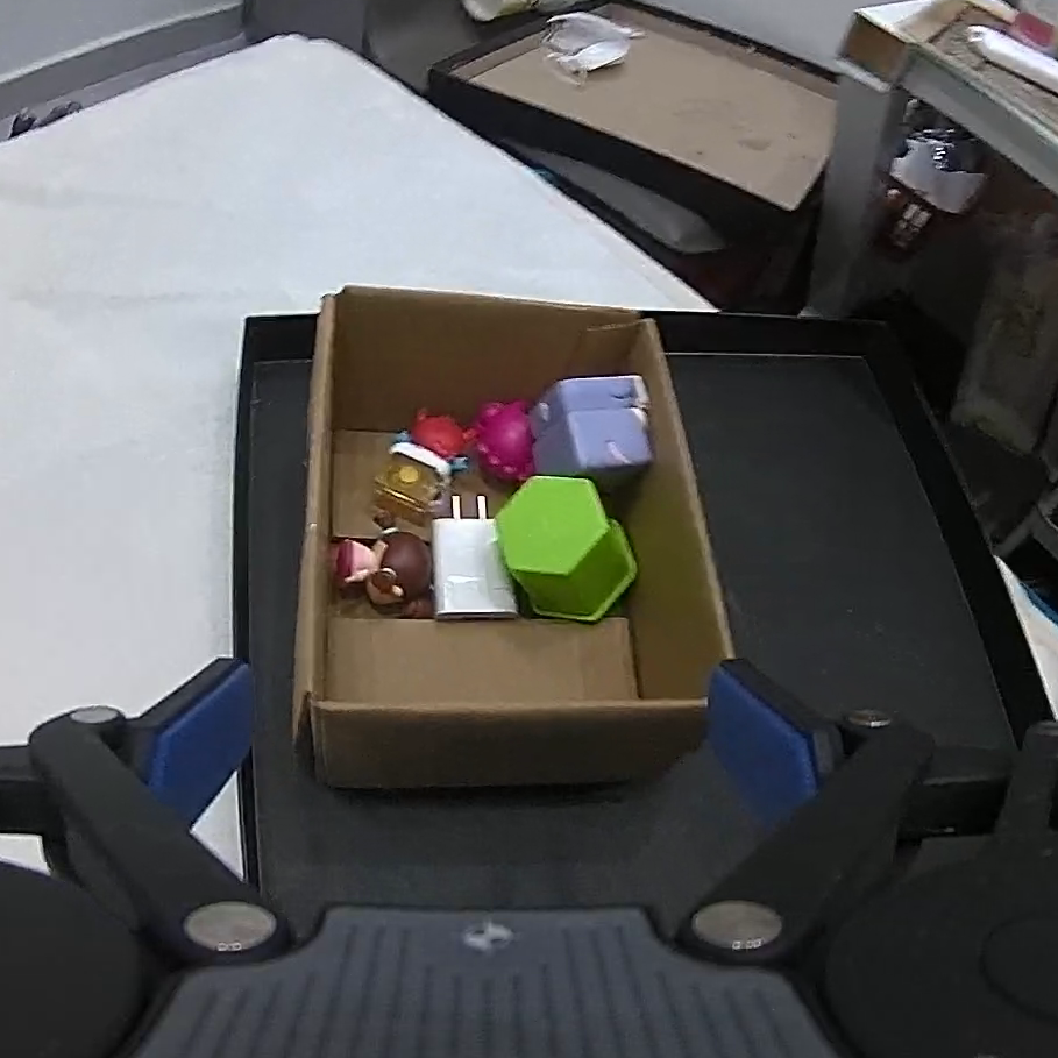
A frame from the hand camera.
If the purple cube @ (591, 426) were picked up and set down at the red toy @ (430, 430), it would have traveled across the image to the left.
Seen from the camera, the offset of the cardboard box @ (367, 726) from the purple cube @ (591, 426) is 0.087 meters left, 0.106 meters down and 0.094 meters back.
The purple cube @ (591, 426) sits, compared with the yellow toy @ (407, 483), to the right in the photo.
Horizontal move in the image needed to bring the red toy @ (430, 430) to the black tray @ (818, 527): right.
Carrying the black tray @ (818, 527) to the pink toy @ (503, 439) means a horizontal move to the left in the frame.
